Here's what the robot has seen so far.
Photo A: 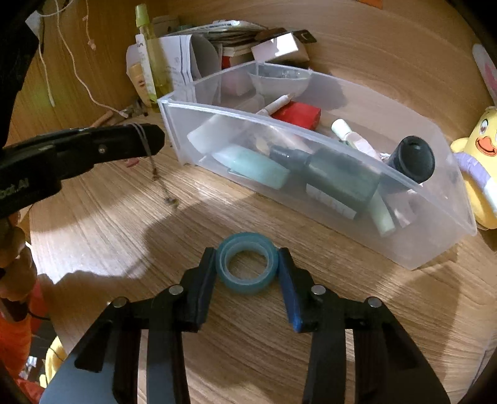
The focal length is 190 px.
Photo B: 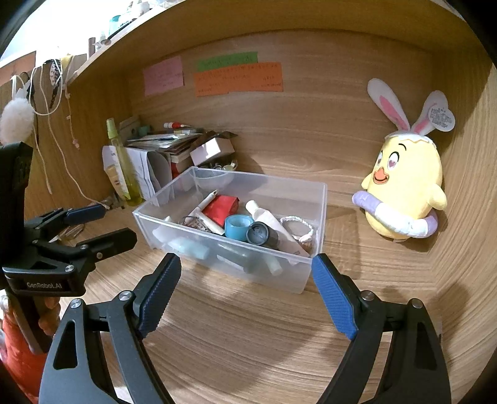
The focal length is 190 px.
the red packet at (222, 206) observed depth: 0.333 m
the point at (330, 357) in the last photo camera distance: 0.140 m
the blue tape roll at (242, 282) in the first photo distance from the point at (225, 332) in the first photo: 0.036 m
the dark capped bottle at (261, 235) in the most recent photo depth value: 0.193 m
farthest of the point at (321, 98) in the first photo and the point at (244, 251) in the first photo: the point at (321, 98) in the first photo
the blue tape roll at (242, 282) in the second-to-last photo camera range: 0.105 m
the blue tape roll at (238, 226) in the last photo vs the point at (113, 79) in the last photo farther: the point at (113, 79) in the last photo
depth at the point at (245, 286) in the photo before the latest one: 0.105 m
